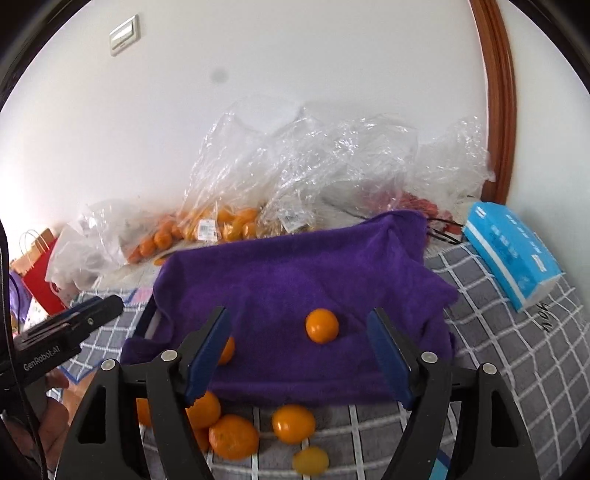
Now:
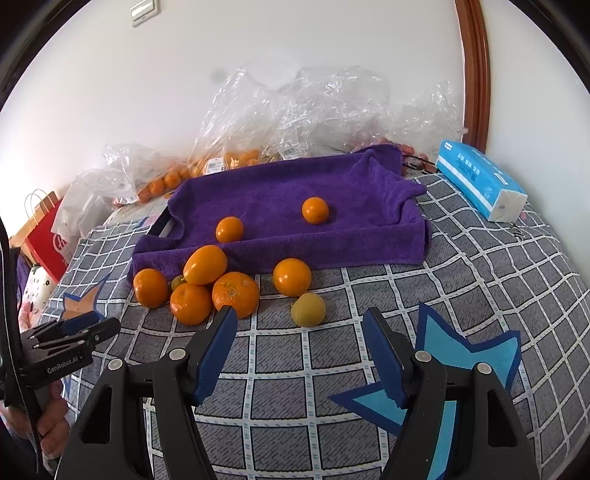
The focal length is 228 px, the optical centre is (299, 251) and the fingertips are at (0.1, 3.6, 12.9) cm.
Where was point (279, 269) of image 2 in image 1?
[279, 417]
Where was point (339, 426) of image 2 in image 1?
out of view
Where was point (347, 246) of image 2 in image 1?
[357, 393]
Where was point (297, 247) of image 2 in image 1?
[300, 395]
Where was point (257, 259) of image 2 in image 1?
[255, 400]
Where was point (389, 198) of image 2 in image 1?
[412, 304]
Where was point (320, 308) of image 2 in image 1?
[323, 463]
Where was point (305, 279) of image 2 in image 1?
[308, 429]
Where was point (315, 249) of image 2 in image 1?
[321, 396]
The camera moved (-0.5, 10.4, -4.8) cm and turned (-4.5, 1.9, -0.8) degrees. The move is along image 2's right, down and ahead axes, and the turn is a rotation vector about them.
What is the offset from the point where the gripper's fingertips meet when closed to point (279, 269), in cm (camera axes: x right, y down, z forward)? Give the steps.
Match in image 1: (279, 417)
Lens distortion: too large to triangulate
Depth ≈ 19.5 cm
Right of the camera = (x − centre x) × depth ÷ focal length = (279 − 299) × 19.5 ÷ 228 = -1.7 cm
Down from the camera = (y − centre y) × depth ÷ focal length = (269 − 251) × 19.5 ÷ 228 = 1.5 cm
Offset = (right, down, depth) − fingertips = (-1.7, 1.5, 19.5) − (0.1, 3.6, 12.9) = (-1.8, -2.1, 6.6) cm
Between the fingers? no
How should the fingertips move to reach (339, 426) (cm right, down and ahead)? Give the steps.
Match in image 1: out of view, so can't triangulate
Depth ≈ 11.0 cm
Right of the camera ≈ 2.5 cm
Down from the camera ≈ 11.0 cm
Offset = (right, down, depth) − fingertips = (2.5, 11.0, 11.0) − (0.1, 3.6, 12.9) = (2.4, 7.4, -1.9) cm
Between the fingers? no
